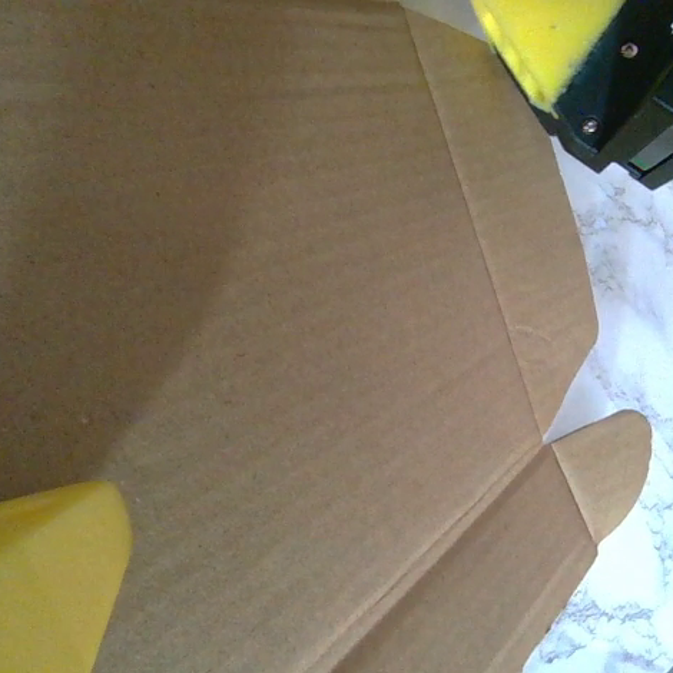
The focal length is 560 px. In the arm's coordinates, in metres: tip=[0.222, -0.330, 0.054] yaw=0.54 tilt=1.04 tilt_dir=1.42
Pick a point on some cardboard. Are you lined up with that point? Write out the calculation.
Cardboard: pixel (269, 287)
Spot straight below the gripper: (266, 501)
Gap right in the picture ≈ -0.003 m
Gap up in the picture ≈ 0.049 m
Picture right, in the arm's axes = (cos(yaw), sin(yaw)) = (cos(0.54), sin(0.54)) = (0.858, 0.514)
Picture up, in the arm's axes = (-sin(yaw), cos(yaw)) = (-0.514, 0.858)
Move = gap right × picture right + gap up × picture up = -0.003 × (0.858, 0.514) + 0.049 × (-0.514, 0.858) = (-0.028, 0.041) m
New position = tip + move = (0.222, -0.330) + (-0.028, 0.041) = (0.194, -0.289) m
Length of the move = √((-0.028)² + 0.041²) = 0.050 m
Lined up (within 0.02 m)? 0.050 ≥ 0.02, so no
